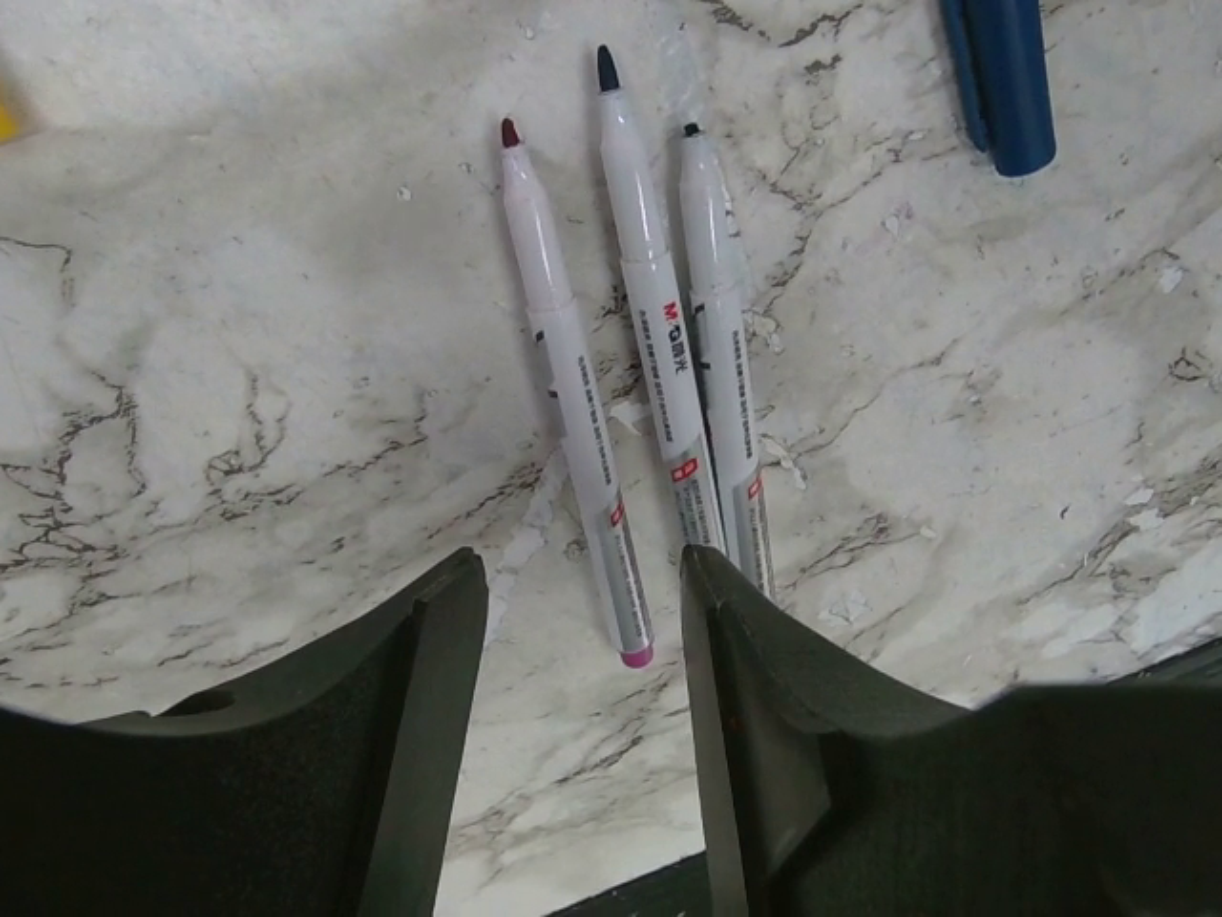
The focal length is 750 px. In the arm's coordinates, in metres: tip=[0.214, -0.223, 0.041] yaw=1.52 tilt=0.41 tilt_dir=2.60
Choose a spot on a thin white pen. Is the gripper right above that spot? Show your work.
Thin white pen: at (718, 285)
Where the gripper would land: (561, 490)
Gap right in the image ~ 0.031 m
Gap up in the image ~ 0.049 m
Image right, in the arm's axes = (cos(yaw), sin(yaw)) = (cos(1.52), sin(1.52)) = (0.051, 0.999)
Image up, in the arm's axes = (-sin(yaw), cos(yaw)) = (-0.999, 0.051)
Move = gap right * image right + gap up * image up = 0.031 * (0.051, 0.999) + 0.049 * (-0.999, 0.051) = (-0.047, 0.033) m
Goal = tip + move = (0.214, -0.223) + (-0.047, 0.033) = (0.167, -0.190) m
Distance to move = sqrt((-0.047)**2 + 0.033**2) = 0.057 m
Lined up (within 0.02 m)? 0.057 >= 0.02, so no
